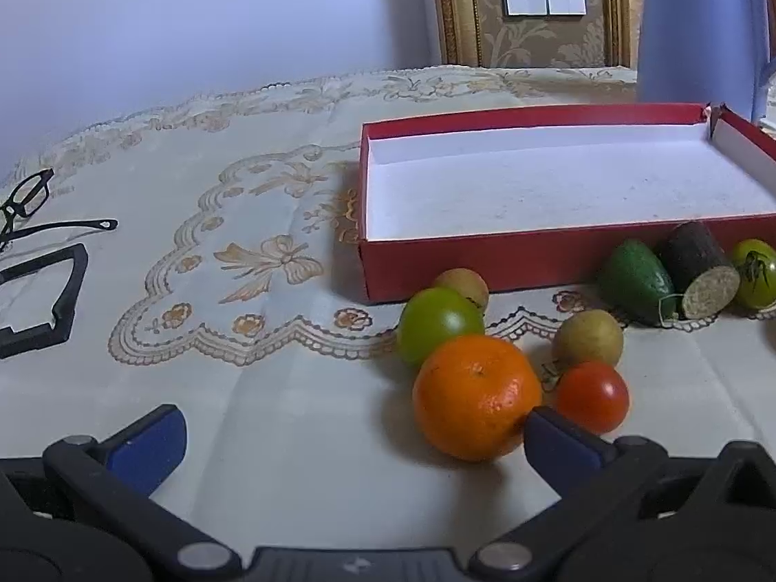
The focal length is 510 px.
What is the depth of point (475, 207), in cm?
31.4
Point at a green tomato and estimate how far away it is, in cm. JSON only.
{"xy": [437, 316], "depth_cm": 19.0}
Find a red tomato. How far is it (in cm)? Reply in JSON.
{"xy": [594, 397], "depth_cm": 16.0}
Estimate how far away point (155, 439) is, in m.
0.118
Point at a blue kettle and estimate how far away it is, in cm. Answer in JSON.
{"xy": [704, 49], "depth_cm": 35.8}
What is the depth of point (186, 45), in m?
0.899
